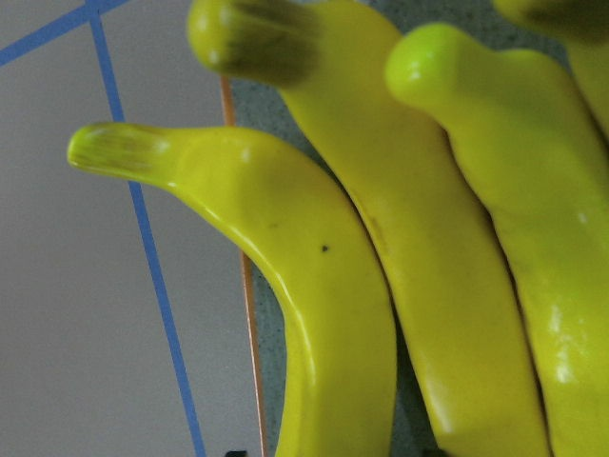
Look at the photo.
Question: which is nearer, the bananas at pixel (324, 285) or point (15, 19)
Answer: The bananas at pixel (324, 285) sits closer.

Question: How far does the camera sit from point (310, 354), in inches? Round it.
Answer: Around 5 in.

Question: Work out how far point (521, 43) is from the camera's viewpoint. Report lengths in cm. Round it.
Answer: It's 12 cm away.

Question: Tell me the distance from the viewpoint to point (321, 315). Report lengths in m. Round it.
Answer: 0.12 m, roughly.

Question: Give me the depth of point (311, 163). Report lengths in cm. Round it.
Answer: Its depth is about 13 cm.

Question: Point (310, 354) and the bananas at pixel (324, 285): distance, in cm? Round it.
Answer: I'd say 2 cm.

